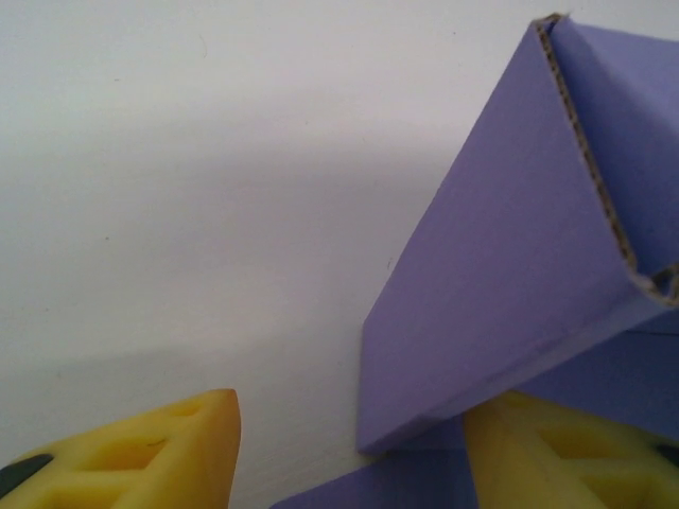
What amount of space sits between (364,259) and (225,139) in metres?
0.075

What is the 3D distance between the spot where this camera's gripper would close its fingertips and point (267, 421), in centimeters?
3.6

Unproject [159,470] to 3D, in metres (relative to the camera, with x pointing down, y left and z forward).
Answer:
(0.032, 0.026, 0.061)

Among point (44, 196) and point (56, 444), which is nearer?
point (56, 444)

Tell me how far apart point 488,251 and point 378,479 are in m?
0.083

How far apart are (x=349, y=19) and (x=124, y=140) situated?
142 mm

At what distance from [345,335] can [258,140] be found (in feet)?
0.292

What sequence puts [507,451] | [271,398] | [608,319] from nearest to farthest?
[608,319], [507,451], [271,398]

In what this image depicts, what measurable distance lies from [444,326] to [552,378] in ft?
0.290

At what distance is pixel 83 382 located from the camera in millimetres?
115

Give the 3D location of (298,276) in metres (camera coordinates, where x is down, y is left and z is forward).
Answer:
(0.007, 0.013, 0.144)

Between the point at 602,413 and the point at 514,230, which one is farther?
the point at 602,413

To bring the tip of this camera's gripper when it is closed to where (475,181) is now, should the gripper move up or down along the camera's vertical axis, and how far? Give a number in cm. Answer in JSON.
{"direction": "up", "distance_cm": 4.8}

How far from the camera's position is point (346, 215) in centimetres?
16.1

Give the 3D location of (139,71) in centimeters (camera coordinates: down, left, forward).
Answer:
(-7.9, 8.5, 17.9)

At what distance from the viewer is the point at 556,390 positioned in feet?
0.455

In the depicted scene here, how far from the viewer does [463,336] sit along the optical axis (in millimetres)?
70

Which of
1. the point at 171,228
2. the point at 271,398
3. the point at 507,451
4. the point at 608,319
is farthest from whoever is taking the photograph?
the point at 171,228

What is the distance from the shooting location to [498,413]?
0.075 metres

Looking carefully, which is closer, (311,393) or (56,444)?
(56,444)

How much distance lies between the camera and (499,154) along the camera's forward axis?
70mm

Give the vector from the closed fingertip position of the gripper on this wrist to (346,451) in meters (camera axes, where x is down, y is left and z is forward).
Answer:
(0.022, -0.001, 0.026)

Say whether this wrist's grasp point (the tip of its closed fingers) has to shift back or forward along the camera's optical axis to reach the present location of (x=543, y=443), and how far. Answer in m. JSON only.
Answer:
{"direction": "back", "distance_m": 0.028}

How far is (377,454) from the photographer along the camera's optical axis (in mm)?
118

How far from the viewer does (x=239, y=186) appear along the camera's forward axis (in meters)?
0.158

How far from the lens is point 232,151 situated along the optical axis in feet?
0.545

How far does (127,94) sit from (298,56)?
8.2 centimetres
